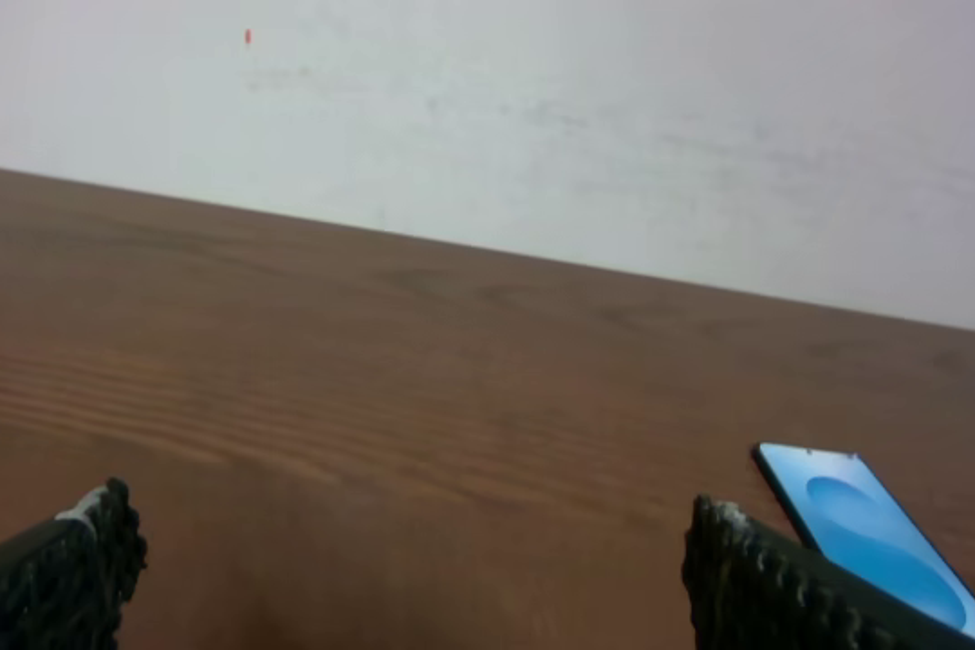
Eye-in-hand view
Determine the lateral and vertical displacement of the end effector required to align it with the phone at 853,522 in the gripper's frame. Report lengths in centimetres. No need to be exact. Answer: 25cm to the right / 18cm down
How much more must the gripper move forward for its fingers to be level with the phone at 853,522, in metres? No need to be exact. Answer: Approx. 0.18m
